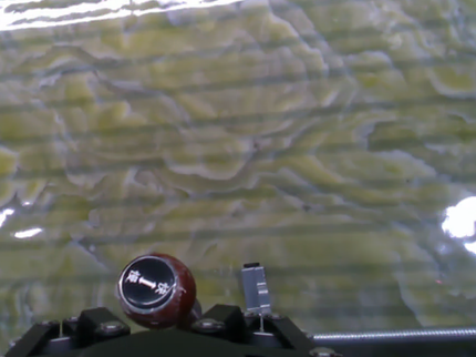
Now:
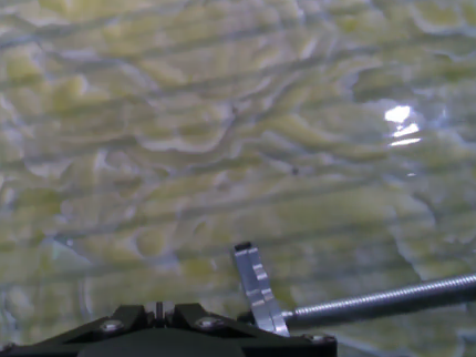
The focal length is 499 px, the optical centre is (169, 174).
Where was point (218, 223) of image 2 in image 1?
[229, 247]
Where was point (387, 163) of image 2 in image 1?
[396, 211]
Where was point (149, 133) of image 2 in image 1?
[177, 158]
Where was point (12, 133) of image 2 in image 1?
[60, 145]
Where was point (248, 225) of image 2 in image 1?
[257, 253]
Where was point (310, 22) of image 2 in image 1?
[333, 75]
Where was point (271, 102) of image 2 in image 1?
[290, 142]
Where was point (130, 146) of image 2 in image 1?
[157, 168]
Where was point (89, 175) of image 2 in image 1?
[118, 189]
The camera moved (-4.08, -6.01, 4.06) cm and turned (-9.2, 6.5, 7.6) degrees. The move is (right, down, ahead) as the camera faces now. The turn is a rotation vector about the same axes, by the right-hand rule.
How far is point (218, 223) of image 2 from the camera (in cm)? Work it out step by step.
Same point in image 1: (229, 247)
Lens distortion: small
With the camera's turn undone = (229, 247) rotated by (9.2, -6.5, -7.6) degrees = (176, 162)
Parallax in y = 162 - 223 = -61 px
Pixels from centre = 162 - 174 = -12 px
Depth = (focal length * move down - pixels from centre * move ahead) / parallax = (499 * (-6.01) - (-12) * 4.06) / (-61) = (-2998.99 - (-48.72)) / (-61) = -2950.27 / (-61) = 48.4 cm
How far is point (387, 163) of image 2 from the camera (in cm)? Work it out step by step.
Same point in image 1: (396, 211)
Lens distortion: small
With the camera's turn undone = (396, 211) rotated by (9.2, -6.5, -7.6) degrees = (329, 105)
Parallax in x = 329 - 387 = -58 px
Pixels from centre = 329 - 169 = 160 px
Depth = (focal length * move right - pixels from centre * move ahead) / parallax = (499 * (-4.08) - 160 * 4.06) / (-58) = (-2035.92 - 649.6) / (-58) = -2685.52 / (-58) = 46.3 cm
